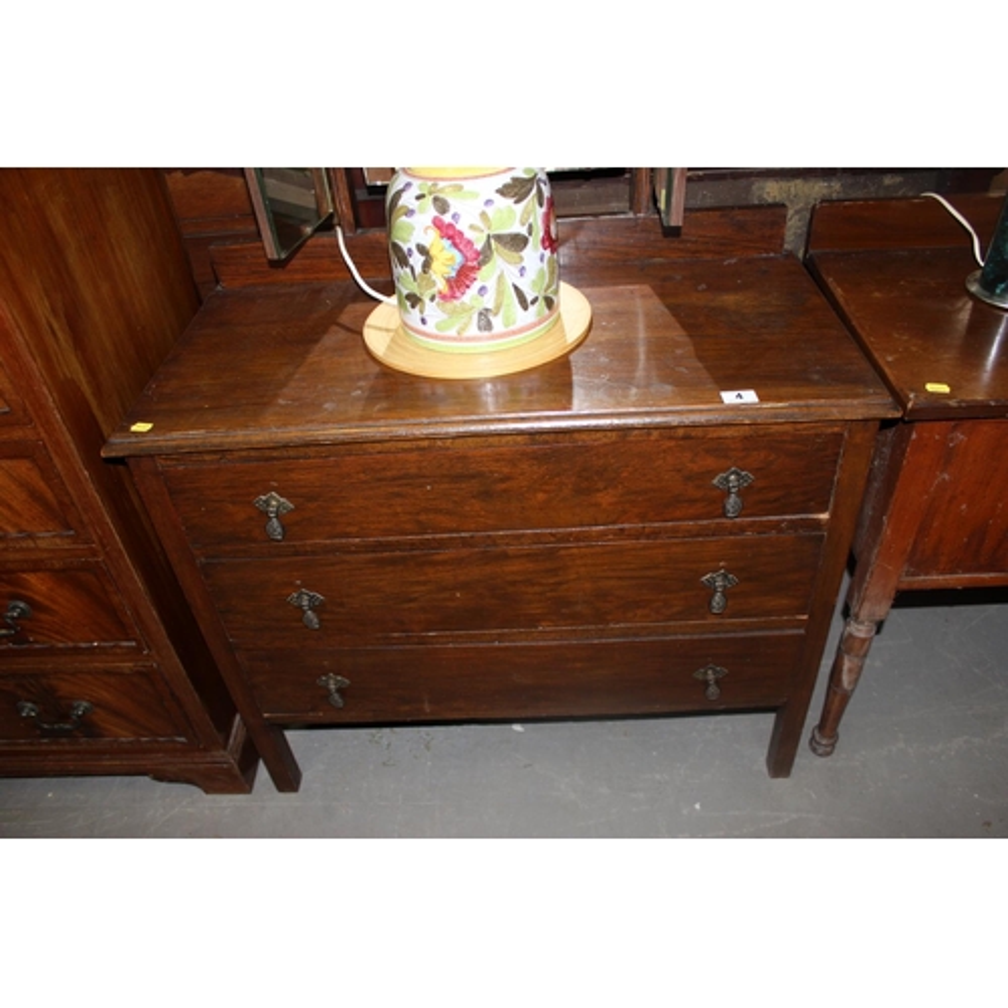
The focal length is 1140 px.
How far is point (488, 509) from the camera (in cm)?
139.8
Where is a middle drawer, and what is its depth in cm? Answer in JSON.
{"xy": [511, 589], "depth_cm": 148.2}
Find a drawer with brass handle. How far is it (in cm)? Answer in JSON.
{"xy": [509, 488], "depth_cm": 137.9}
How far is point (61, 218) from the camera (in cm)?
134.4
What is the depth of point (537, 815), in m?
1.75
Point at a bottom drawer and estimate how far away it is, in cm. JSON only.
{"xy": [527, 680], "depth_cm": 160.0}
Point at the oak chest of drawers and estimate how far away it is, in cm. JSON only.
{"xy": [517, 498], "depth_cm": 138.9}
